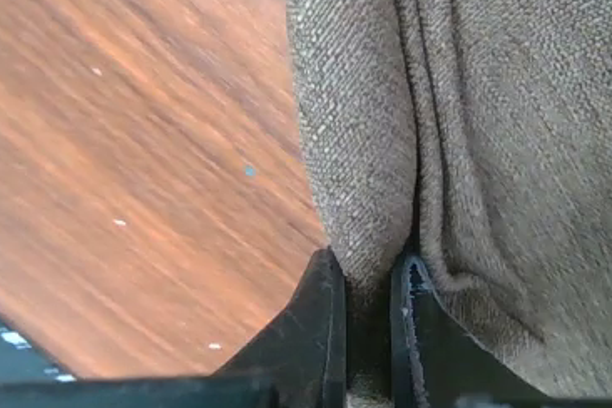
The gap from the gripper tips to the cloth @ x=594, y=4 is around 0.072 m.
